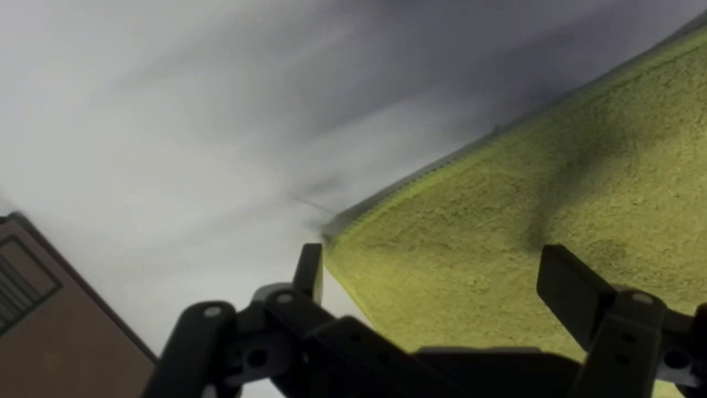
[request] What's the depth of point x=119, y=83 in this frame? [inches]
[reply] roughly 7.1 in
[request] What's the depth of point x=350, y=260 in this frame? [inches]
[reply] roughly 7.9 in
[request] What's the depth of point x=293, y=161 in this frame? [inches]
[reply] roughly 7.2 in
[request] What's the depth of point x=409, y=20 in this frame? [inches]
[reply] roughly 5.8 in
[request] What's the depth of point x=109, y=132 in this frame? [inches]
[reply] roughly 7.6 in
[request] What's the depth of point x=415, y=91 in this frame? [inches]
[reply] roughly 6.2 in
